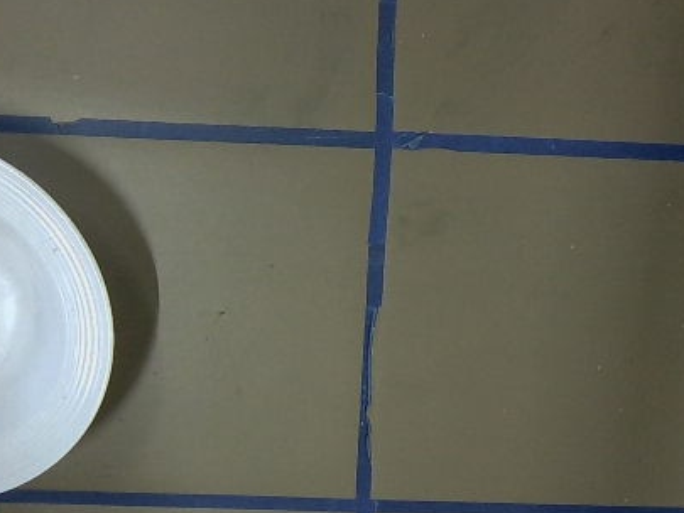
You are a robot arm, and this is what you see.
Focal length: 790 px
Relative to the camera, the surface at [336, 340] sits at a depth of 0.489 metres.
The surface at [394, 326] has a depth from the camera of 0.486 metres.
From the viewpoint of this photo, the surface at [559, 348] is 0.486 metres away.
The distance from the camera to the surface at [92, 205] is 0.472 metres.
Judging by eye, the surface at [321, 304] is 0.483 metres from the camera.
Measured from the camera, the surface at [129, 277] is 0.483 metres away.
A straight line from the surface at [559, 348] to the surface at [129, 277] would be 0.269 metres long.
